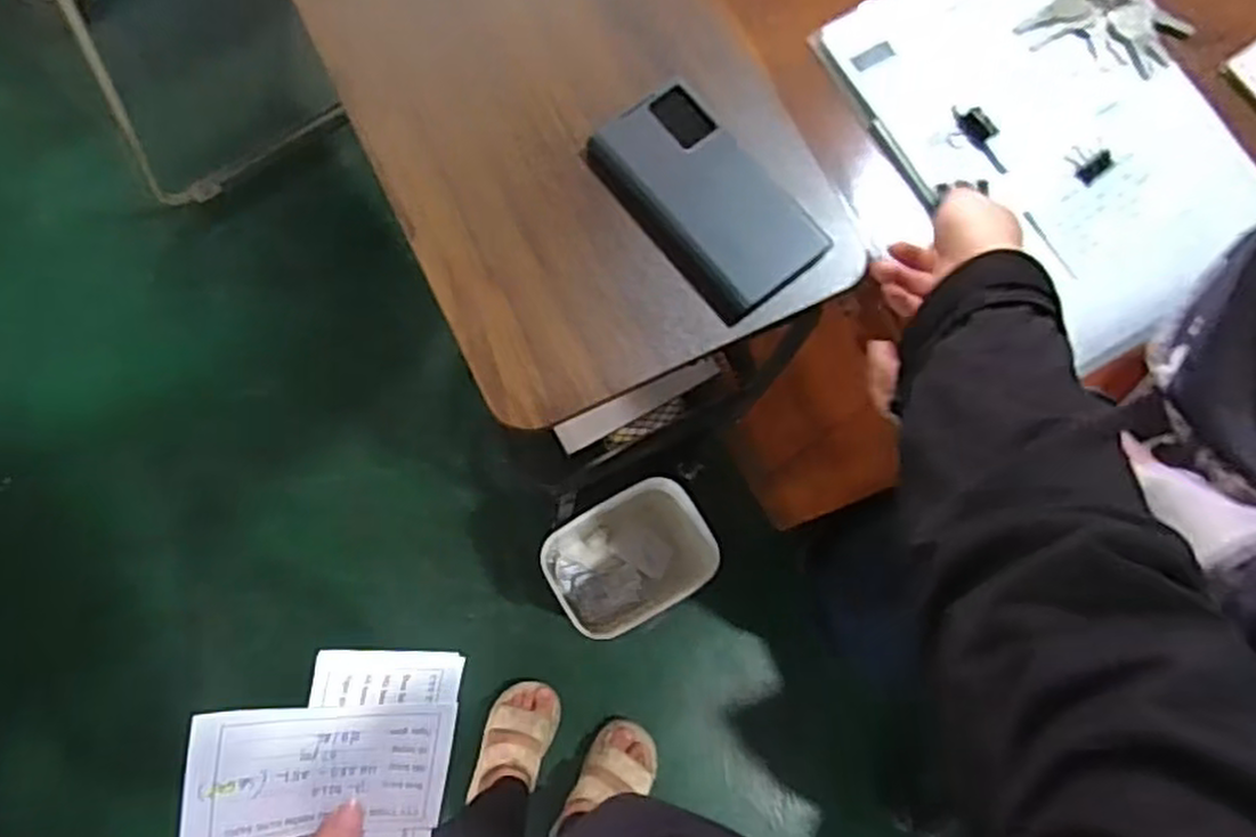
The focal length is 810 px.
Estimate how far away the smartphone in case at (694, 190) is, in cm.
56.8
